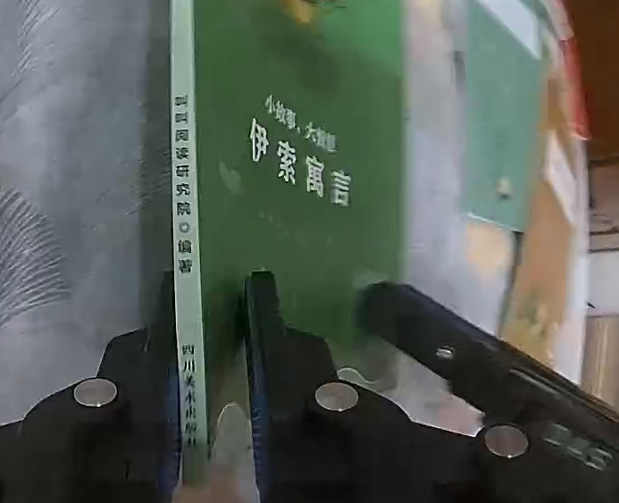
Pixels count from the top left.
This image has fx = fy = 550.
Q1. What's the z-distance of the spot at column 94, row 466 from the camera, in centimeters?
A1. approximately 7 centimeters

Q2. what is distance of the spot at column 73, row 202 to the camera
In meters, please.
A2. approximately 0.13 meters

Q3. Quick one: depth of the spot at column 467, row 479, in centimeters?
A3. approximately 8 centimeters

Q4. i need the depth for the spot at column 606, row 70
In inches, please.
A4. approximately 24 inches

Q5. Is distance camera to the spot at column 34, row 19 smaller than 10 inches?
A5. yes

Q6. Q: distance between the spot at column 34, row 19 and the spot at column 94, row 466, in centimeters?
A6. approximately 10 centimeters

